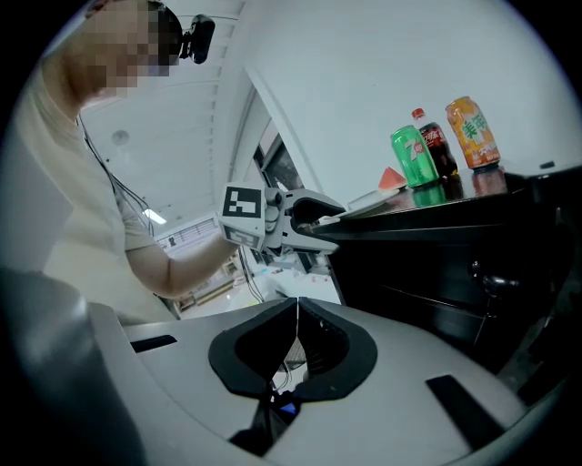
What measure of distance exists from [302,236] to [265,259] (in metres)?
2.958

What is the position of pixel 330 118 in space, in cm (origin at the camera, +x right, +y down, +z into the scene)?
(14.5, -50.1, 49.8)

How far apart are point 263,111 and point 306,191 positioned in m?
1.458

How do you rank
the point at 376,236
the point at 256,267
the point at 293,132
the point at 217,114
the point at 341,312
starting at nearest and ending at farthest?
the point at 341,312, the point at 376,236, the point at 293,132, the point at 217,114, the point at 256,267

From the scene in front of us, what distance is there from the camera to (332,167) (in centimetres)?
61.1

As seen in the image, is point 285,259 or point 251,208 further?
point 285,259

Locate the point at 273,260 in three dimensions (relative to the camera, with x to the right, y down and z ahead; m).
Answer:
(-0.530, 0.619, 2.953)

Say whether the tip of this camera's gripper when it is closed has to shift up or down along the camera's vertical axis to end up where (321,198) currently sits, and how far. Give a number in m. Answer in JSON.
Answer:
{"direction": "up", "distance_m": 0.113}

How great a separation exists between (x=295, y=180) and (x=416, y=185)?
122.0cm

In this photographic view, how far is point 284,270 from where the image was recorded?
2190 millimetres

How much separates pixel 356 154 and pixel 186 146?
2.433 meters

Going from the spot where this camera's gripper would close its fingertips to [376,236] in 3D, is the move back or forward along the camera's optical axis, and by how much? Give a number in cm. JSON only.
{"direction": "forward", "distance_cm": 5.5}

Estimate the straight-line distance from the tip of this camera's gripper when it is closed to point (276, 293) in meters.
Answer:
2.047

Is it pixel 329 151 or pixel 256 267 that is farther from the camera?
pixel 256 267

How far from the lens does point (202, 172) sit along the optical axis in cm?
235.2

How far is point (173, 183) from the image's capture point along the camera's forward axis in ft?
6.828

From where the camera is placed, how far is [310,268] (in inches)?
67.63

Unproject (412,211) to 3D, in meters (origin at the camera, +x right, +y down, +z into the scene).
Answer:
(0.111, -0.020, 0.110)

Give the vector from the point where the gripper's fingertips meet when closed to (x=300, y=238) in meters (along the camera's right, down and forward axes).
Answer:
(0.011, -0.043, 0.098)

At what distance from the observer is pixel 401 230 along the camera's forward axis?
0.416 feet

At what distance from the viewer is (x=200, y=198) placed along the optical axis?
3153 mm

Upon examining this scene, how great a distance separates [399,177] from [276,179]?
1409 mm

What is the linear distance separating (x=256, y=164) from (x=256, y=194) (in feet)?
5.574

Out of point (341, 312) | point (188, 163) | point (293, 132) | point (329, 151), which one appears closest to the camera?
point (341, 312)

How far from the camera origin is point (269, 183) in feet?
5.343

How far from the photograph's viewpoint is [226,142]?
172.7 centimetres

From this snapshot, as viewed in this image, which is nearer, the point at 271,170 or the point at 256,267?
the point at 271,170
